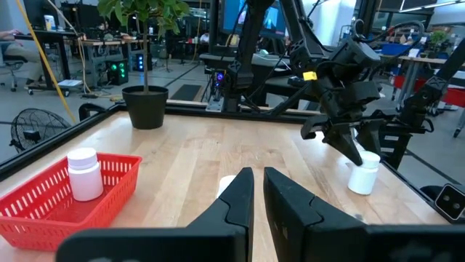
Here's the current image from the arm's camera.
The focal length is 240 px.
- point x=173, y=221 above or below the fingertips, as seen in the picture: below
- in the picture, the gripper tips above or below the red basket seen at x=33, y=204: above
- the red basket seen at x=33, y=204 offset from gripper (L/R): 0.26 m to the left
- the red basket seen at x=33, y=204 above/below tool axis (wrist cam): 0.12 m down
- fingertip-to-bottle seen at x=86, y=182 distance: 0.31 m
